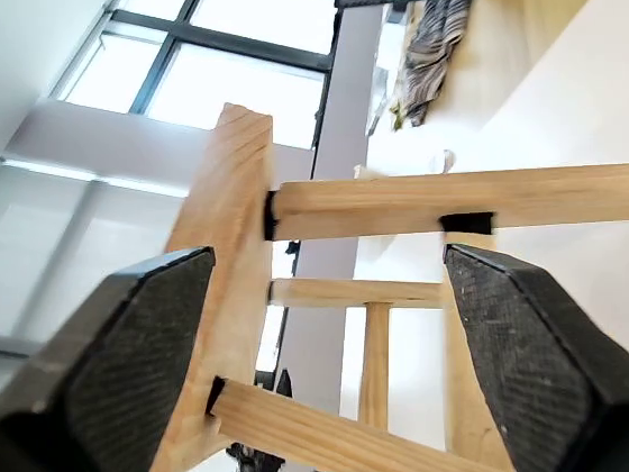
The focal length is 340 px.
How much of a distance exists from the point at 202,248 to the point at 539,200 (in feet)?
0.410

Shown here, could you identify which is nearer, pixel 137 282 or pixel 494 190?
pixel 137 282

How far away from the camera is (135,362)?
0.063m

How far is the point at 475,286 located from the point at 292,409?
0.079m

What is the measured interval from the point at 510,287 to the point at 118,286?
2.99 inches

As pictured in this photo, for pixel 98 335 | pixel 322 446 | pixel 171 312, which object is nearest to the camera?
pixel 98 335

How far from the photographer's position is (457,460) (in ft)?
0.365

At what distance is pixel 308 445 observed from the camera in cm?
11.7

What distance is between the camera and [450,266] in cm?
10.1

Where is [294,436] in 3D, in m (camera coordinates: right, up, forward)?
(-0.007, -0.070, 0.118)

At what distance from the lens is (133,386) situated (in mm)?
62

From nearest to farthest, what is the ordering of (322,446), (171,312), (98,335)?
(98,335) < (171,312) < (322,446)

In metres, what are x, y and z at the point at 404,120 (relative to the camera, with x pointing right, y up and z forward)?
(0.198, 0.252, 0.749)

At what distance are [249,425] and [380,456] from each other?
0.046 m

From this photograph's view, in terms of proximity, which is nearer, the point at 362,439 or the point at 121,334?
the point at 121,334

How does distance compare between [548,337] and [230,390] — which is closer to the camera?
[548,337]

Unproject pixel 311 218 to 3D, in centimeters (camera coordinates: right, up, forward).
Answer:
(-0.1, 0.7, 13.2)

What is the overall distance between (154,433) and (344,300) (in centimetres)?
21.5

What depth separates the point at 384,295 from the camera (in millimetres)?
275

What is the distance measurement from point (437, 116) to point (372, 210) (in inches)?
20.84

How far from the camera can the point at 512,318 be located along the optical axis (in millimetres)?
66

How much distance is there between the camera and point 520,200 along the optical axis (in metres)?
0.129

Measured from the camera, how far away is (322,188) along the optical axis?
0.438ft
